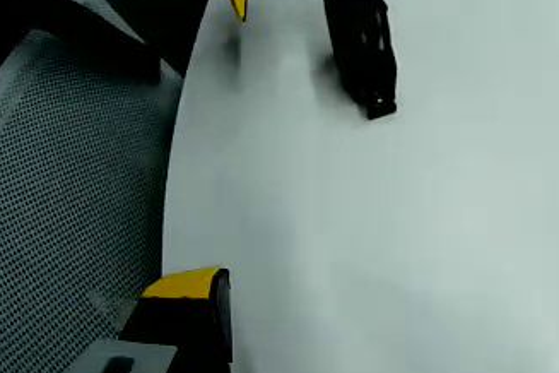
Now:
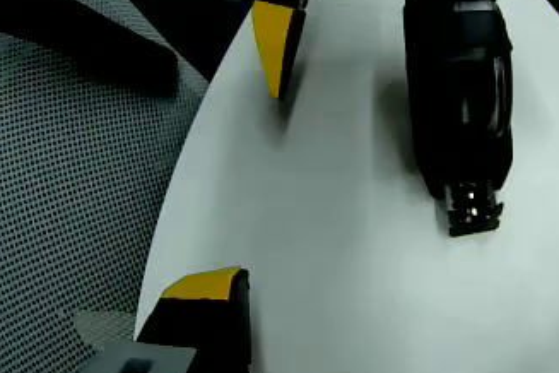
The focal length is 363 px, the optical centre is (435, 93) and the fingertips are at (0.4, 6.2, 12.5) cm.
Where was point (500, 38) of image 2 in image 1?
[378, 1]
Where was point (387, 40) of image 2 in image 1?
[312, 23]
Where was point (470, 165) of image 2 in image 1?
[375, 72]
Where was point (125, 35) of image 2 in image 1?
[122, 35]
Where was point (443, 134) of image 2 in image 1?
[357, 54]
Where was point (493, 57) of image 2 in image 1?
[375, 11]
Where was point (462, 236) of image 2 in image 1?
[375, 119]
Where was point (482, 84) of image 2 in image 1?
[370, 24]
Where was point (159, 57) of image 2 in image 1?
[147, 54]
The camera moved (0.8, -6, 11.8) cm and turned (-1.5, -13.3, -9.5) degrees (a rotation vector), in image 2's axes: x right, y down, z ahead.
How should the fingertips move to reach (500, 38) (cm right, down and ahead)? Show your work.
In image 1: (378, 1)
Lens distortion: too large to triangulate
Estimated depth ≈ 14.6 cm
Right of the camera = (x − centre x) × depth ÷ focal length = (500 − 435) × 14.6 ÷ 363 = 2.6 cm
Down from the camera = (y − centre y) × depth ÷ focal length = (38 − 93) × 14.6 ÷ 363 = -2.2 cm
From the fingertips = (right, down, depth) − fingertips = (2.6, -2.2, 14.6) − (0.4, 6.2, 12.5) = (2.2, -8.4, 2.1) cm
Between the fingers? no
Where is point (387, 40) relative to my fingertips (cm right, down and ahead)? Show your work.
In image 1: (312, 23)
Lens distortion: too large to triangulate
Estimated depth ≈ 26.9 cm
Right of the camera = (x − centre x) × depth ÷ focal length = (387 − 435) × 26.9 ÷ 363 = -3.6 cm
Down from the camera = (y − centre y) × depth ÷ focal length = (40 − 93) × 26.9 ÷ 363 = -3.9 cm
From the fingertips = (right, down, depth) − fingertips = (-3.6, -3.9, 26.9) − (0.4, 6.2, 12.5) = (-4.0, -10.1, 14.4) cm
Between the fingers? no
